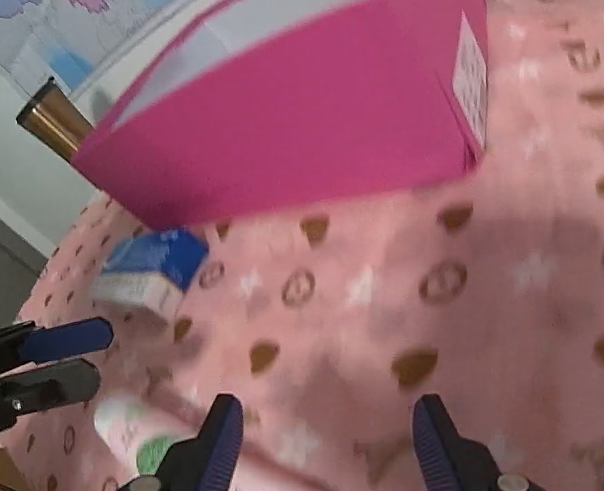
Query: How far from the camera would you say the surface at x=349, y=324 is? No need to be exact.
Result: 18 centimeters
Query: Give me the depth of the surface at x=274, y=117. No need to be exact.
Result: 21 centimeters
Query: am i right that the surface at x=129, y=226 is further from camera than the surface at x=591, y=144
Result: Yep
Query: Now determine: the surface at x=531, y=125 or the surface at x=32, y=109, which is farther from the camera?
Result: The surface at x=32, y=109
Query: How far off is the surface at x=146, y=351 from whoever took this picture? No need to be exact.
Result: 26 centimeters
Query: Checking: how far is the surface at x=32, y=109 from the surface at x=129, y=226? No need to be exact.
Result: 29 centimeters
